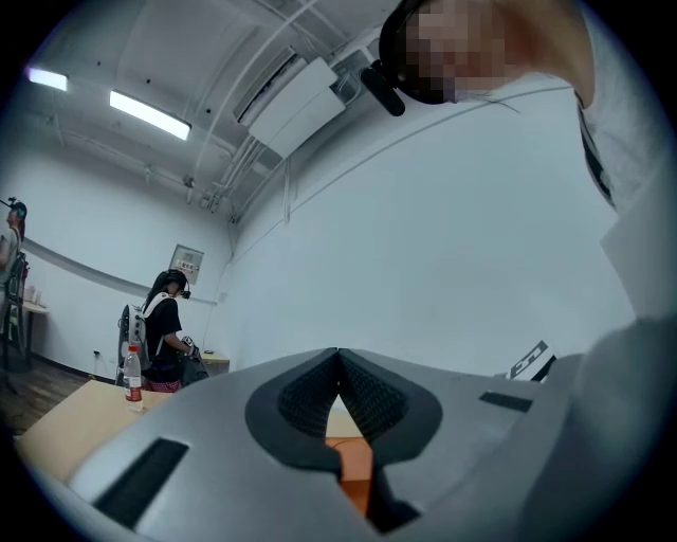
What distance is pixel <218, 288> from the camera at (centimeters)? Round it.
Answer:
235cm.
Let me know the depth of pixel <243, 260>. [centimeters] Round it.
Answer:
203cm.
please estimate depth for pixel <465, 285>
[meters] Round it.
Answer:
0.45m.
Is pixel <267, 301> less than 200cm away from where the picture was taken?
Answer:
Yes.
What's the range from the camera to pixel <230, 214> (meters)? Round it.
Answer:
2.61m.
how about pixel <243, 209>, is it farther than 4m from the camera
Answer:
No.
